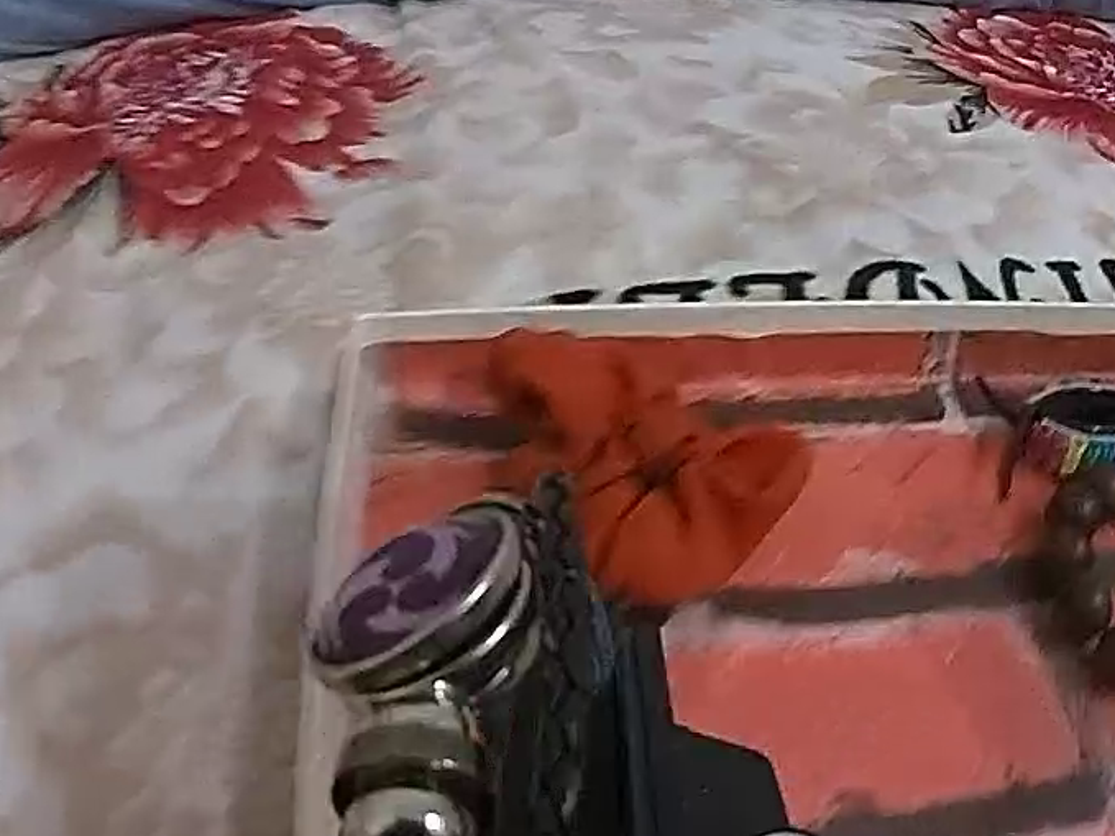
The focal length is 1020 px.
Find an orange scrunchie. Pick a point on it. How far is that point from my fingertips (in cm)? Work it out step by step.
Where the fingertips would meet: at (585, 676), depth: about 13.1 cm
Orange scrunchie: at (674, 496), depth: about 27.7 cm
Forward = object depth - fingertip depth = 27.7 - 13.1 = 14.6 cm
Right of the fingertips: about 2.4 cm
Down from the fingertips: about -1.1 cm
Straight-line distance = sqrt(forward^2 + right^2 + down^2) = sqrt(14.6^2 + 2.4^2 + (-1.1)^2) = 14.8 cm
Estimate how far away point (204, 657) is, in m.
0.26
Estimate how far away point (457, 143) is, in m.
0.49
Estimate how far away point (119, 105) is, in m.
0.52
